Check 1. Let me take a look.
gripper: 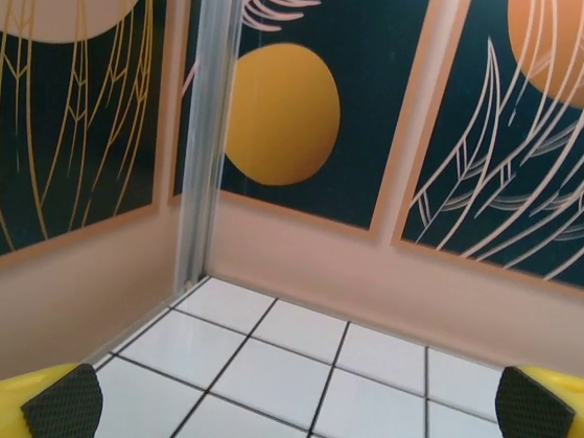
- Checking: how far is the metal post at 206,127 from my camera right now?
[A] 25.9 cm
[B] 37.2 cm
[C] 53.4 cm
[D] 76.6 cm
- C
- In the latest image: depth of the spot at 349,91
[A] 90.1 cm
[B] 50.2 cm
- B
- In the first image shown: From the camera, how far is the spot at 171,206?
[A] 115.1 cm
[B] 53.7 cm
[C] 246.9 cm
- B
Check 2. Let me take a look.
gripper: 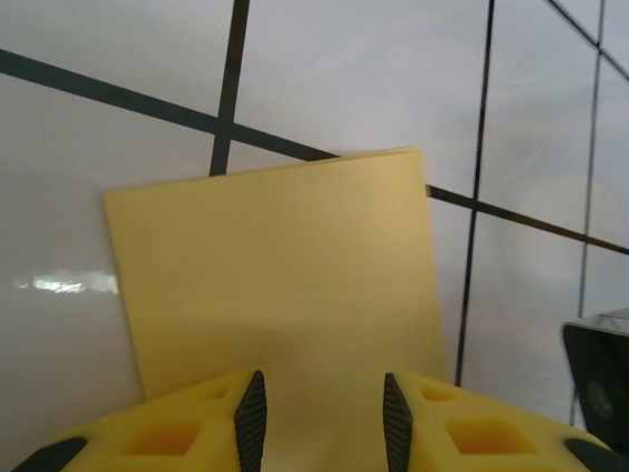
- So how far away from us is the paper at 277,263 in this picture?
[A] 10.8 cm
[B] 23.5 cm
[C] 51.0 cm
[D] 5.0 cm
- A
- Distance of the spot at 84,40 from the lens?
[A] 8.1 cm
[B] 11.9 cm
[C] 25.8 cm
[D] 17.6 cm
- A
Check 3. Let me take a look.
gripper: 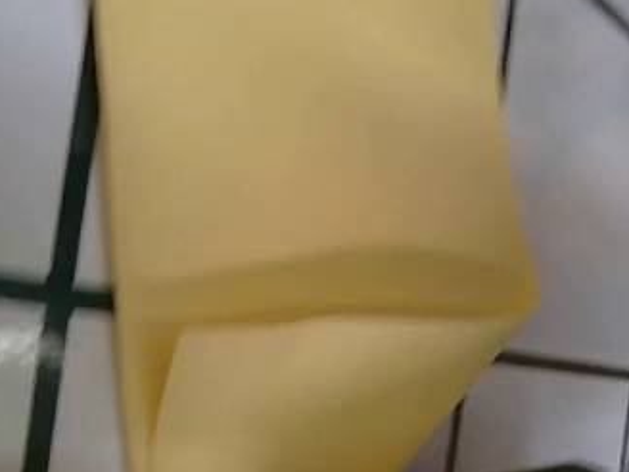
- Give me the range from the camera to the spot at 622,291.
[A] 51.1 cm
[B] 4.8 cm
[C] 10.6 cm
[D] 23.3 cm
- D
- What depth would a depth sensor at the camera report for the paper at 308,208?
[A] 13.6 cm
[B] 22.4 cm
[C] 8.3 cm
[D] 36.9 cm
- A
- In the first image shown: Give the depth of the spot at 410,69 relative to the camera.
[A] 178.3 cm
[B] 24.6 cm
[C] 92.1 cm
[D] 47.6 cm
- D
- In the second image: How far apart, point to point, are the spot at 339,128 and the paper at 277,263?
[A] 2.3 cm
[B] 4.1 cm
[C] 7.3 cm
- B
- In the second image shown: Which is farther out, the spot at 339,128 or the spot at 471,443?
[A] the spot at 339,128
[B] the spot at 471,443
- A
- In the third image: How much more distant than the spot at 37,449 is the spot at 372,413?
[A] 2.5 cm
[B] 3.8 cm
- B
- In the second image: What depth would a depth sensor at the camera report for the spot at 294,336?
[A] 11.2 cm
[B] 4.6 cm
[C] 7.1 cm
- A
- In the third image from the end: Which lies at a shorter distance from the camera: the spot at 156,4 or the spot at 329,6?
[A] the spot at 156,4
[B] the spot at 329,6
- A
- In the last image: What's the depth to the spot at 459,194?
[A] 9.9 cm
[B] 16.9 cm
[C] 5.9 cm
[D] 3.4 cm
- B
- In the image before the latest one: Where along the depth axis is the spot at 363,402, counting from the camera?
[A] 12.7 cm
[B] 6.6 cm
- A
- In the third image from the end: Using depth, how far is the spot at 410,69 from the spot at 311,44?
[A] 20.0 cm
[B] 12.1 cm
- B
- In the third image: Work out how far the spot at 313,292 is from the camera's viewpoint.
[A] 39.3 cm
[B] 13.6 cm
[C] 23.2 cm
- B
